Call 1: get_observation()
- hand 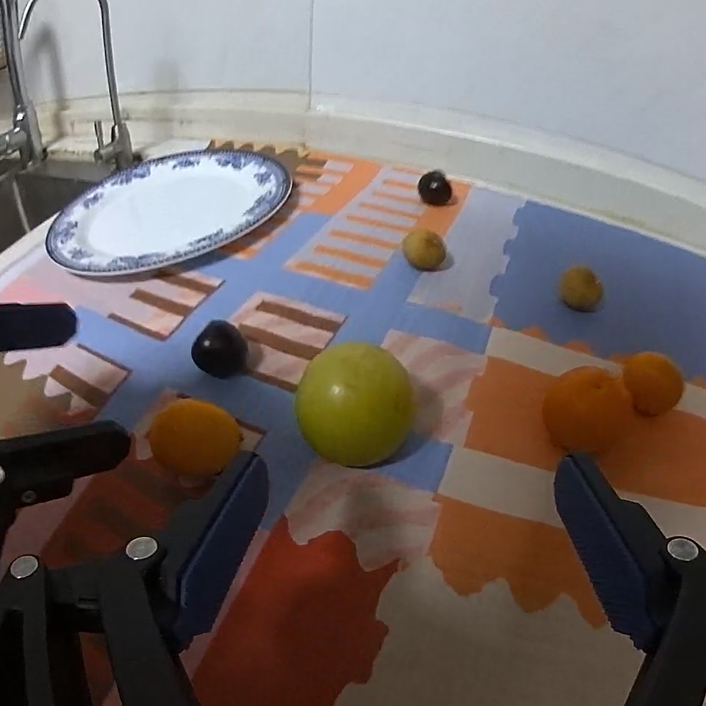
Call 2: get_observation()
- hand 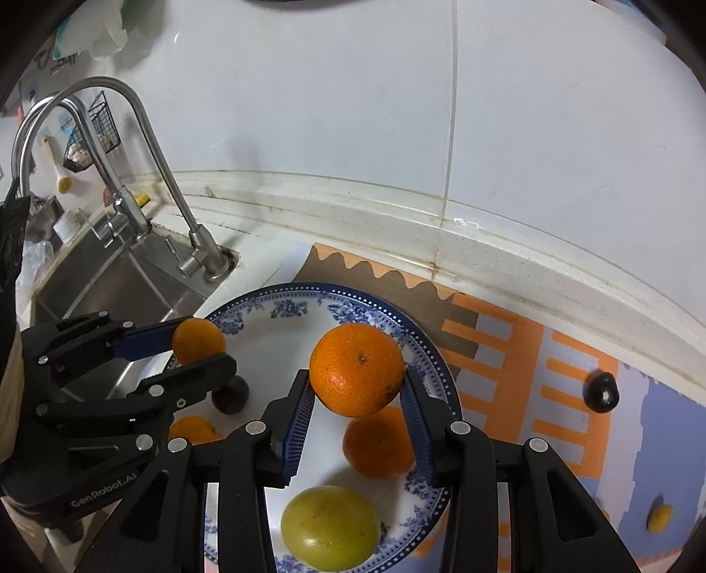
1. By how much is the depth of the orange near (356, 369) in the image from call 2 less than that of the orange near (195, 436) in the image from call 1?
2.2 inches
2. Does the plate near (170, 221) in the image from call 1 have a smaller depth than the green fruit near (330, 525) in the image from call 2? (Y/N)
N
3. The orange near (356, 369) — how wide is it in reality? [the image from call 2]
~1.5 inches
